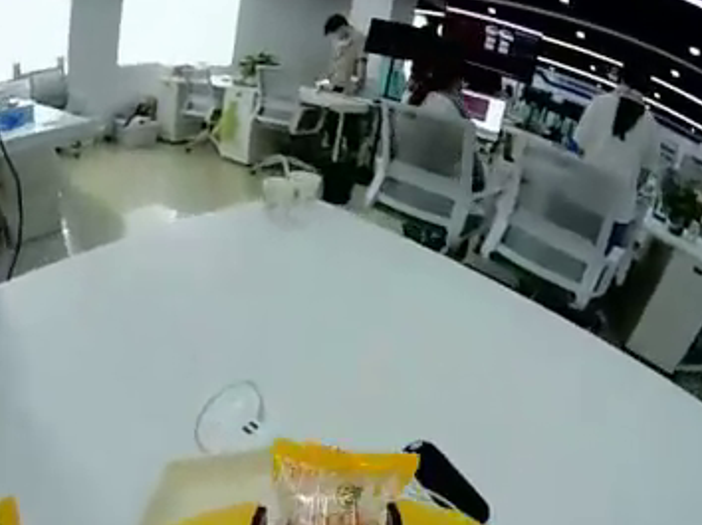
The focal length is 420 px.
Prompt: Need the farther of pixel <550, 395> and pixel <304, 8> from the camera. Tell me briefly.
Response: Checking pixel <550, 395> against pixel <304, 8>, the farther from the camera turns out to be pixel <304, 8>.

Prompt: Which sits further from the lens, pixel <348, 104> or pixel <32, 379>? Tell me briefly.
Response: Checking pixel <32, 379> against pixel <348, 104>, the farther from the camera turns out to be pixel <348, 104>.

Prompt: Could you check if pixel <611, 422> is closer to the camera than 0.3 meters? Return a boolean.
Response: False

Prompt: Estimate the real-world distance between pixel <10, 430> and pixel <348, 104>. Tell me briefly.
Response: A string stretched from pixel <10, 430> to pixel <348, 104> would measure 3.622 meters.

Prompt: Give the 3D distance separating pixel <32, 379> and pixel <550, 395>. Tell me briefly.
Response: The distance separating pixel <32, 379> and pixel <550, 395> is roughly 0.696 meters.

